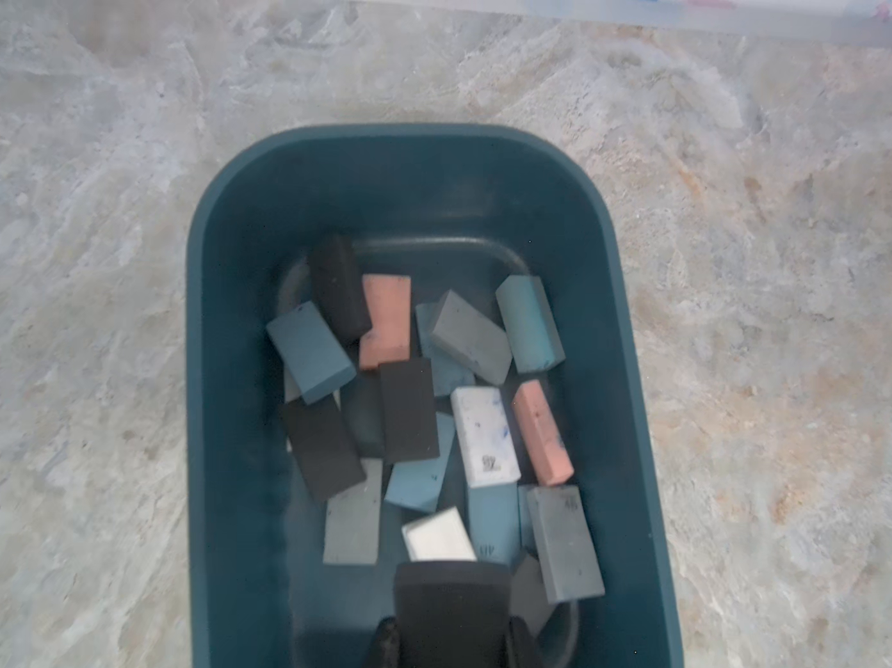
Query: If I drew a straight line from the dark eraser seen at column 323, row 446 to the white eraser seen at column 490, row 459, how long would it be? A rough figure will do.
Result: 3 inches.
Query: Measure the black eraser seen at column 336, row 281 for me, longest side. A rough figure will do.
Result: 2 inches.
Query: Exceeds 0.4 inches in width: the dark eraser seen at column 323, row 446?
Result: Yes.
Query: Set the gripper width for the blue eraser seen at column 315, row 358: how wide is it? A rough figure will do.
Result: 1 inch.
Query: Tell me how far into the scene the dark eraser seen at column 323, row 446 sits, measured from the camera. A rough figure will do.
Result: 7 inches.
